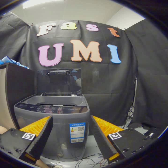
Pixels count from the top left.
Operator: Work out how far the dark control panel at 53,108 is from the camera's viewpoint. I need it in cm. Leave out the unit.
Robot: 27.1
Operator: Estimate depth: the lid at 58,81. I need it in cm. Leave out the unit.
Robot: 52.4
Operator: What is the depth value of the black cloth wall at 109,93 (cm)? Leave out the unit.
Robot: 77.7
